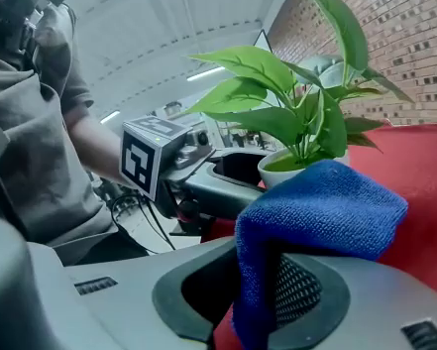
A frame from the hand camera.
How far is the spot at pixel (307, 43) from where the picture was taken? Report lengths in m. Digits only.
1.39

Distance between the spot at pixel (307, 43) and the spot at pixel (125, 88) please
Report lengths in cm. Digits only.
485

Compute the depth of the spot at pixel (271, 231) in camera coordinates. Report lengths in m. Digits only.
0.08

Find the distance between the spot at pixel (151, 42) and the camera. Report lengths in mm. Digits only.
2398

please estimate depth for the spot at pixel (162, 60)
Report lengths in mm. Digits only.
3252

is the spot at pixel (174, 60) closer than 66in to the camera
nope

